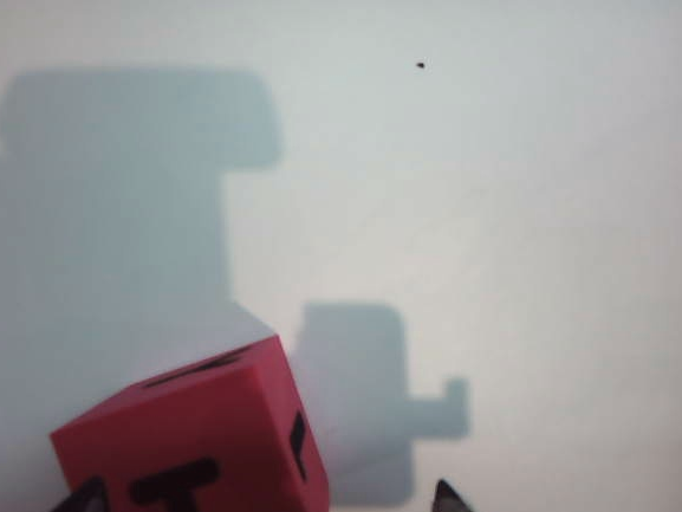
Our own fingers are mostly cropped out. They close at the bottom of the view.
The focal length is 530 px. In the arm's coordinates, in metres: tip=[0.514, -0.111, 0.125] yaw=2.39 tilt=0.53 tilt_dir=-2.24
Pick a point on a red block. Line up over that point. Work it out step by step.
Red block: at (203, 449)
Going straight down, the gripper lands at: (282, 461)
Gap right in the image ≈ -0.018 m
Gap up in the image ≈ 0.003 m
Image right, in the arm's axes = (cos(yaw), sin(yaw)) = (cos(2.39), sin(2.39)) = (-0.731, 0.683)
Image up, in the arm's axes = (-sin(yaw), cos(yaw)) = (-0.683, -0.731)
Move = gap right · image right + gap up · image up = -0.018 · (-0.731, 0.683) + 0.003 · (-0.683, -0.731) = (0.011, -0.014) m
New position = tip + move = (0.514, -0.111) + (0.011, -0.014) = (0.525, -0.125) m
Length of the move = √(0.011² + (-0.014)²) = 0.018 m
Lined up before the move (within 0.02 m)? 0.018 < 0.02, so yes
